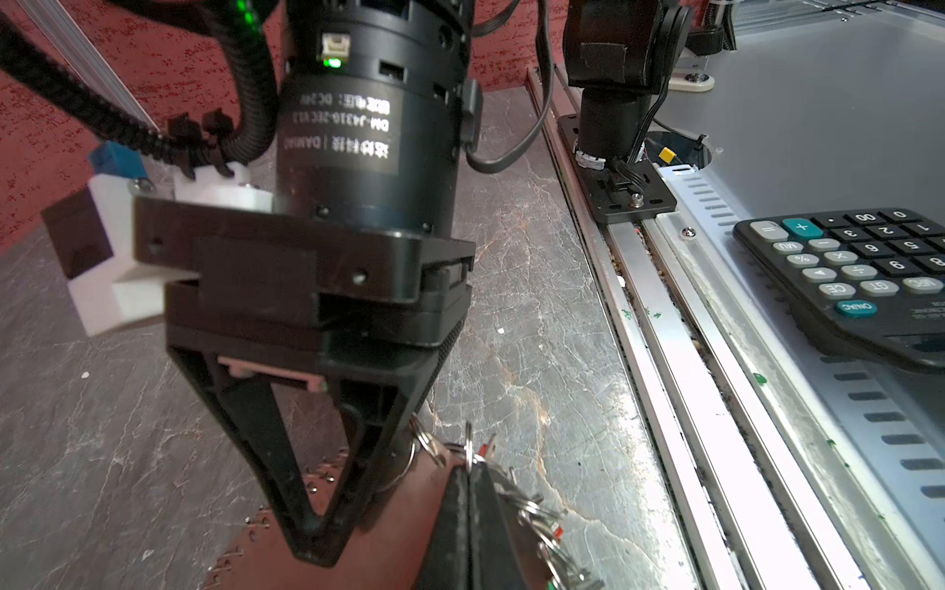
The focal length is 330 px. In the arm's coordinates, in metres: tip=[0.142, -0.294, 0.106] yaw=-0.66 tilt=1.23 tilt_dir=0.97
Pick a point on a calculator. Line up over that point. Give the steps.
Calculator: at (854, 267)
Going straight down, the gripper lands at: (498, 546)
Error right in the picture ~ 0.231 m
Error up in the picture ~ 0.120 m
Picture right, in the arm's axes = (cos(yaw), sin(yaw)) = (cos(-0.66), sin(-0.66)) = (0.790, -0.613)
Picture up, in the arm's axes = (-sin(yaw), cos(yaw)) = (0.613, 0.790)
Move = error right * picture right + error up * picture up = 0.231 * (0.790, -0.613) + 0.120 * (0.613, 0.790) = (0.256, -0.047) m
Target = tip + move = (0.142, -0.294) + (0.256, -0.047) = (0.398, -0.341) m
Distance to move = sqrt(0.256**2 + (-0.047)**2) = 0.260 m
Lined up already (within 0.02 m)? 0.260 >= 0.02, so no
